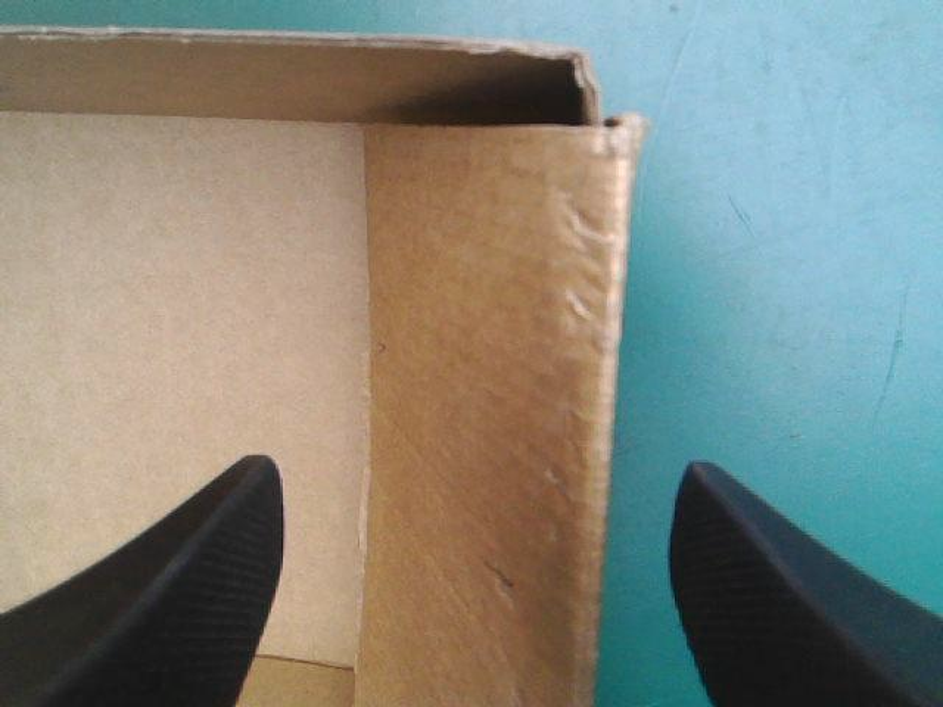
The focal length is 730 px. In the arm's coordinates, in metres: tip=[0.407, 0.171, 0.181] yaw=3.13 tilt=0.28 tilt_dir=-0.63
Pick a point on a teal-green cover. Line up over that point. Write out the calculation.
Teal-green cover: at (766, 295)
Where the gripper would land: (546, 372)
Error right in the image ≈ 0.057 m
Error up in the image ≈ 0.026 m
Image right, in the arm's axes = (cos(yaw), sin(yaw)) = (cos(3.13), sin(3.13)) = (-1.000, 0.012)
Image up, in the arm's axes = (-sin(yaw), cos(yaw)) = (-0.012, -1.000)
Move = error right × image right + error up × image up = 0.057 × (-1.000, 0.012) + 0.026 × (-0.012, -1.000) = (-0.057, -0.025) m
Goal = tip + move = (0.407, 0.171) + (-0.057, -0.025) = (0.350, 0.146) m
Distance to move = √((-0.057)² + (-0.025)²) = 0.062 m
Lined up to begin with (within 0.02 m)? 0.062 ≥ 0.02, so no
